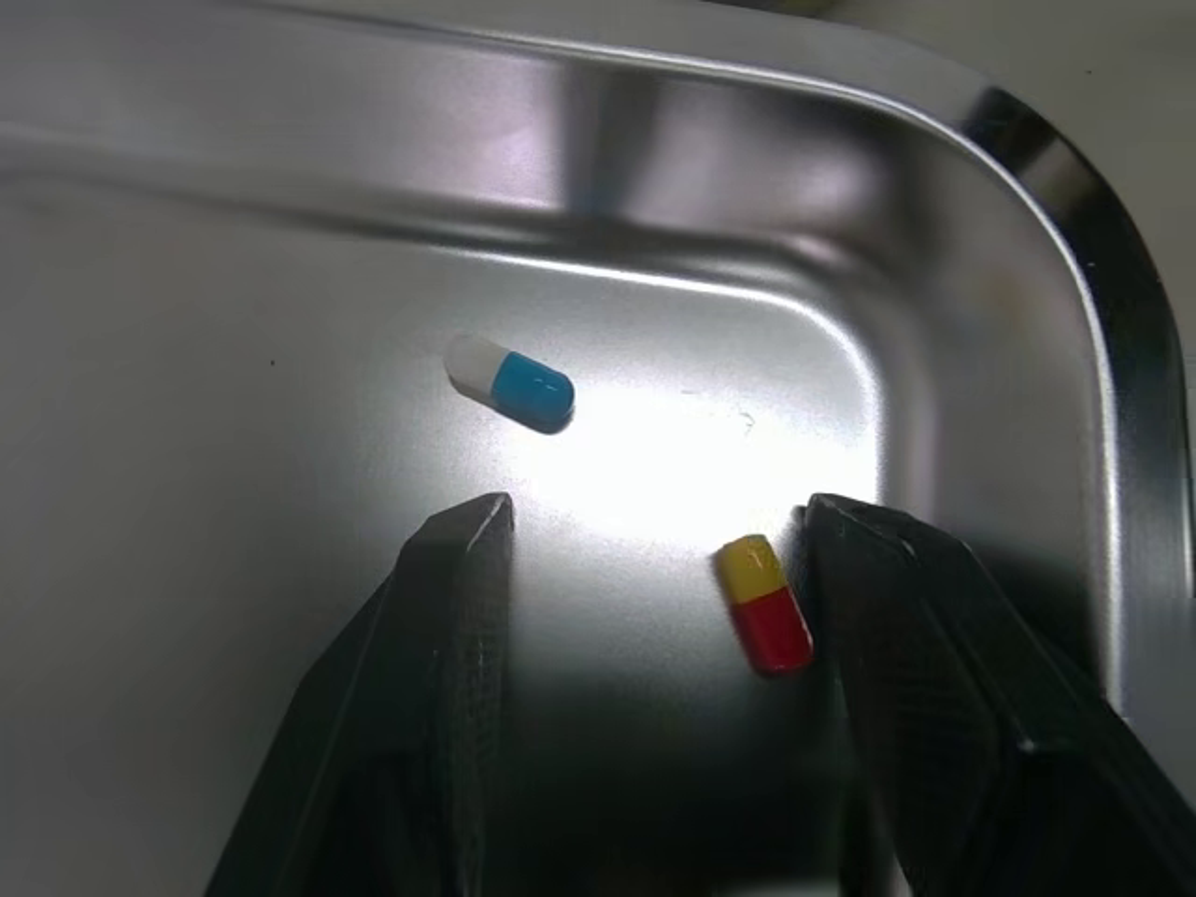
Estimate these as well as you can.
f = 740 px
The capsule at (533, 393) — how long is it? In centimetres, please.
2.1
